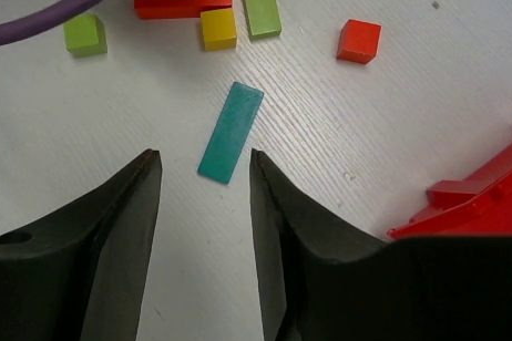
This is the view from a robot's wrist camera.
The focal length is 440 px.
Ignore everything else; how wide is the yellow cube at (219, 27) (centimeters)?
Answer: About 2.6 cm.
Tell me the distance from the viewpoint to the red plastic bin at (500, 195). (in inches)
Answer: About 10.0 in.
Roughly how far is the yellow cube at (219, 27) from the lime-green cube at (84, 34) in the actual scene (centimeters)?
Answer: About 10.3 cm.
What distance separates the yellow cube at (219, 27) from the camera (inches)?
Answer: About 12.9 in.
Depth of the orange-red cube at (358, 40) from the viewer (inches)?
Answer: About 12.8 in.
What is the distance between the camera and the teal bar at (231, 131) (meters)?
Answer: About 0.332 m.
